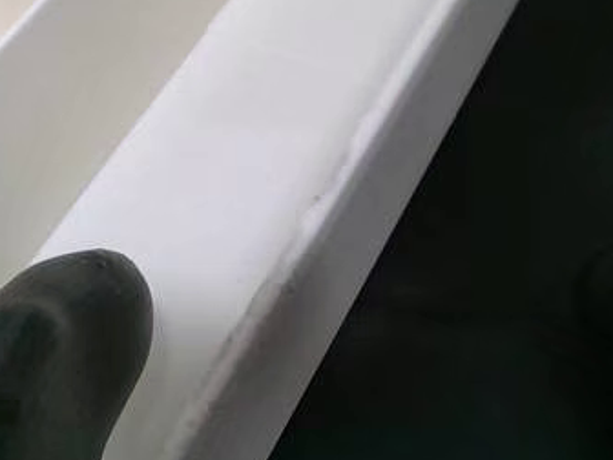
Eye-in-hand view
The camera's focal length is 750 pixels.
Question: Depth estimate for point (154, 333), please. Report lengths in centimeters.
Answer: 11.0

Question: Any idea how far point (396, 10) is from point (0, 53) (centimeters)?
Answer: 7.4

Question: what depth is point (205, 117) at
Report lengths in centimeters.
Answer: 14.5

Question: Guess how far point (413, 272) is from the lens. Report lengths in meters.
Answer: 0.114

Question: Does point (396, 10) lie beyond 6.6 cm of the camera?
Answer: yes

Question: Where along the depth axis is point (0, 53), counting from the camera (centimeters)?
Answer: 11.6

